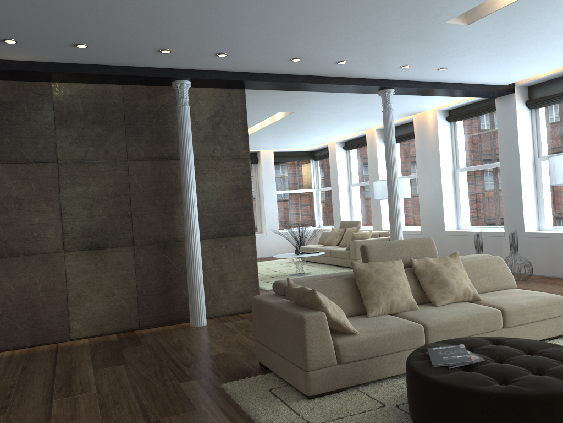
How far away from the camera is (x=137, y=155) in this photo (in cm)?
580

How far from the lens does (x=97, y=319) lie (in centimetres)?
558

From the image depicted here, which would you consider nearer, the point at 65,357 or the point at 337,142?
the point at 65,357

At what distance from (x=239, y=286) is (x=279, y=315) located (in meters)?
2.74

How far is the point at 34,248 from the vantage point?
5343mm

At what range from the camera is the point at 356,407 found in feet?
10.1

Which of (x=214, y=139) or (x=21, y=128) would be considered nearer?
(x=21, y=128)

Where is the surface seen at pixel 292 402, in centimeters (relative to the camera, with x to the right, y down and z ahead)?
(7, 127, 323)

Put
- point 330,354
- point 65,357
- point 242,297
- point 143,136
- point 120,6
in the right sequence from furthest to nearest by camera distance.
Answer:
point 242,297, point 143,136, point 65,357, point 120,6, point 330,354

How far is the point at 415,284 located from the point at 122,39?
3.51 meters

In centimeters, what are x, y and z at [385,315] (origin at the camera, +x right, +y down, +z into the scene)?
(84, 84, 395)

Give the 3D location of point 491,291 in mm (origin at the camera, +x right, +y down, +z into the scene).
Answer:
(1977, 749, 4596)

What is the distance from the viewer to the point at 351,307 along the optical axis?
3992 mm

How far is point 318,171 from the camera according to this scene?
14.7 m

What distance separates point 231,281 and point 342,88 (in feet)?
9.81

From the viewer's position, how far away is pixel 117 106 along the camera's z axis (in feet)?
18.8

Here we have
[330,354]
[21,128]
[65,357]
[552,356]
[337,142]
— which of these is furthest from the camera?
[337,142]

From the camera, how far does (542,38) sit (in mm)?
5424

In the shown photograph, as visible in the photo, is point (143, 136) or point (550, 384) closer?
point (550, 384)

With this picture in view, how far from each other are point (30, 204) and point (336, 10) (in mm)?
3795

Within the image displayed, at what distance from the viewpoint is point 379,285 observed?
4.00m

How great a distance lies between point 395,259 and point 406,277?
242 millimetres

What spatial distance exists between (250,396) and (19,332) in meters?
3.21
